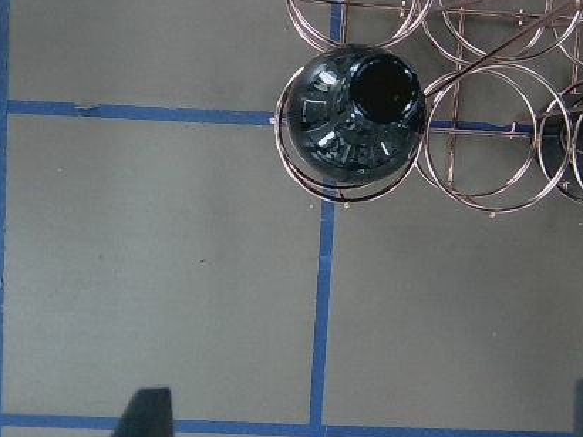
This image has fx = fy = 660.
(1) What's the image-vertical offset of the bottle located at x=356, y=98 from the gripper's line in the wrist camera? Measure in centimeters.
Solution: 7.2 cm up
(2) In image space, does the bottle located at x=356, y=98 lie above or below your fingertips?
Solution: above
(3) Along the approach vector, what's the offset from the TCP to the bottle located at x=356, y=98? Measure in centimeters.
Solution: approx. 8.2 cm
